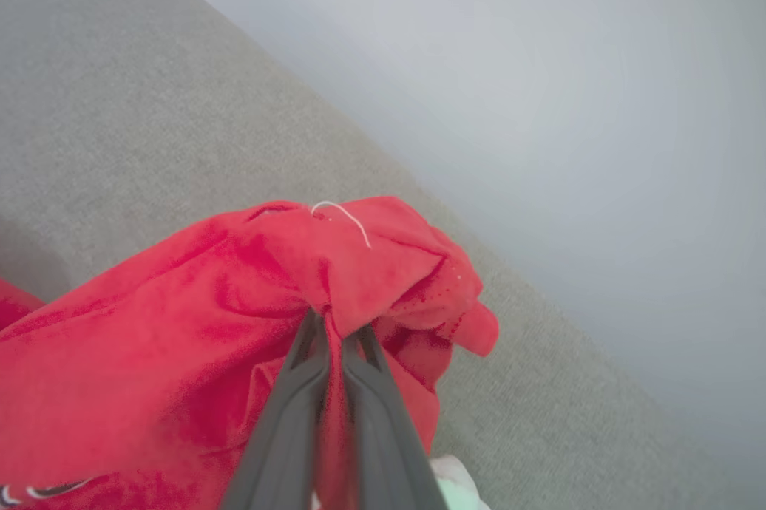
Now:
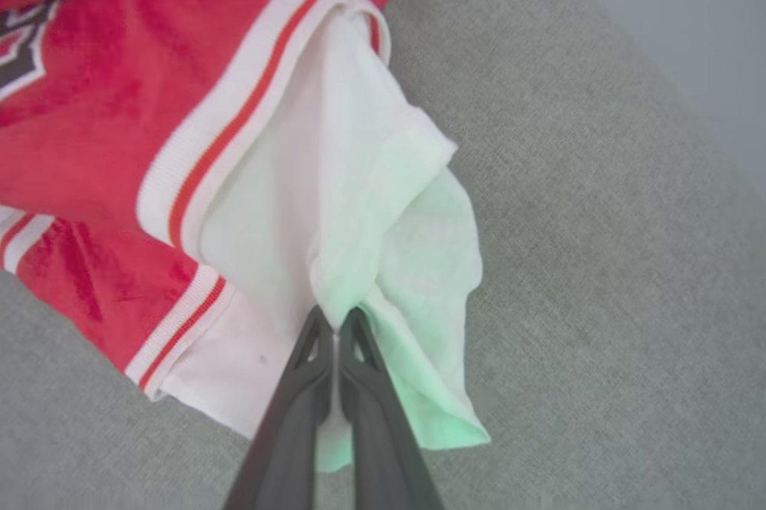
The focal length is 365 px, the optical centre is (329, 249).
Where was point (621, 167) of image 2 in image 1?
[637, 496]
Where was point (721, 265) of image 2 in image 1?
out of view
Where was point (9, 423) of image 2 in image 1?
out of view
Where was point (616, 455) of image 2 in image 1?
out of view
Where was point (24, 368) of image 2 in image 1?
out of view
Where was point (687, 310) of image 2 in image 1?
out of view
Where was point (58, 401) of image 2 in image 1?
out of view
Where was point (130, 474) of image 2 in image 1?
out of view
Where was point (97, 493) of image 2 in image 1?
out of view
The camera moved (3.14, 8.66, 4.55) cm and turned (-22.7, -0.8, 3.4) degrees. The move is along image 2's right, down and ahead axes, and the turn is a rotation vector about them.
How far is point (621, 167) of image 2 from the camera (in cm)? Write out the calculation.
Same point in image 1: (637, 496)
Lens distortion: too large to triangulate
Depth ≈ 18.5 cm
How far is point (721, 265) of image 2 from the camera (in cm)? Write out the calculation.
Same point in image 1: out of view, so can't triangulate
Depth ≈ 19.3 cm
